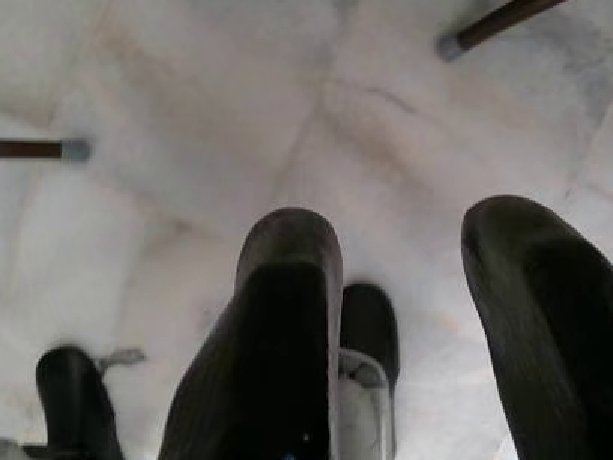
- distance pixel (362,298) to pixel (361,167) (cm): 13.9
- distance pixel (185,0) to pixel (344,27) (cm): 18.7
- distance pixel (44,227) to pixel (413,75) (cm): 45.6
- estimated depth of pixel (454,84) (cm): 62.8
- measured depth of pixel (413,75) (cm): 63.7
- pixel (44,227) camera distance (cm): 71.7
